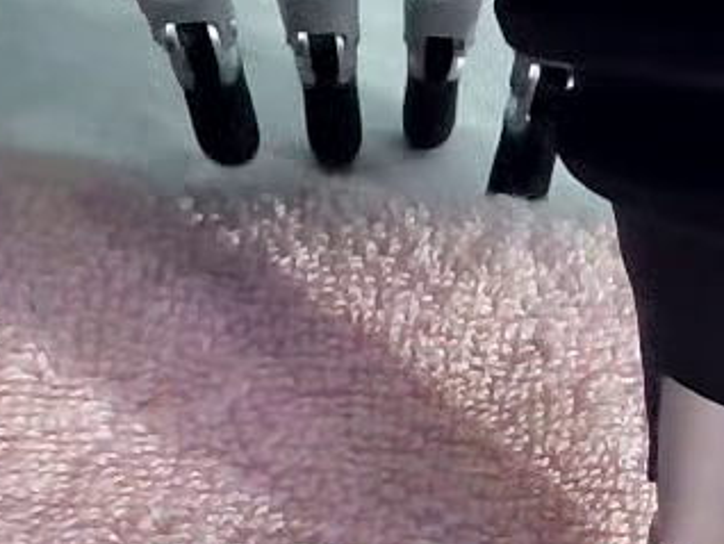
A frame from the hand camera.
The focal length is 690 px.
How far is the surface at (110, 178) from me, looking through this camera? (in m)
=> ~0.140m
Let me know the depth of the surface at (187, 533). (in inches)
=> ~4.1in
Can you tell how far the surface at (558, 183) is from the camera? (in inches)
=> ~5.5in
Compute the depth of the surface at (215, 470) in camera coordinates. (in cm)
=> ~11.1cm
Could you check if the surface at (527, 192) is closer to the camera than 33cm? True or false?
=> True
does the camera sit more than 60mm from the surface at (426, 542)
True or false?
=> True
